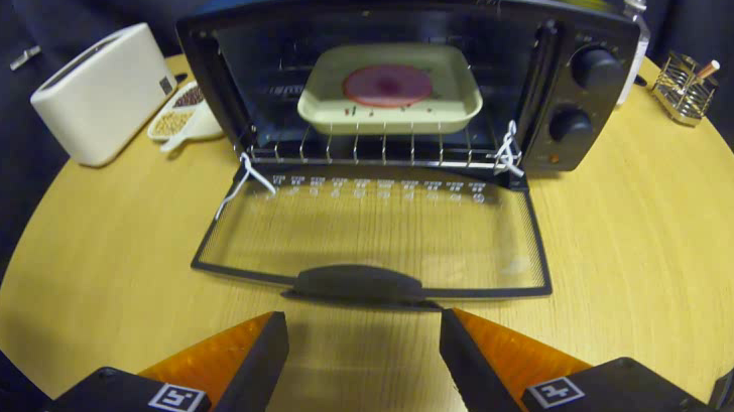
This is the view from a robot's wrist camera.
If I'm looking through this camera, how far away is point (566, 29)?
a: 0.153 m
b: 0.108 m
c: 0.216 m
a: 0.153 m
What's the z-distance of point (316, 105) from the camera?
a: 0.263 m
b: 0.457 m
a: 0.263 m
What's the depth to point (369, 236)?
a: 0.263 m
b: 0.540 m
a: 0.263 m
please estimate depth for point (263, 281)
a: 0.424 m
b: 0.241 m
b: 0.241 m
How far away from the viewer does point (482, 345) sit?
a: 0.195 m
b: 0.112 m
b: 0.112 m
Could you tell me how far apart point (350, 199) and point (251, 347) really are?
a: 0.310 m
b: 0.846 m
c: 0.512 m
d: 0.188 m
d: 0.188 m
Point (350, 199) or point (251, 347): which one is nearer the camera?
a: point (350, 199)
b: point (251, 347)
b: point (251, 347)
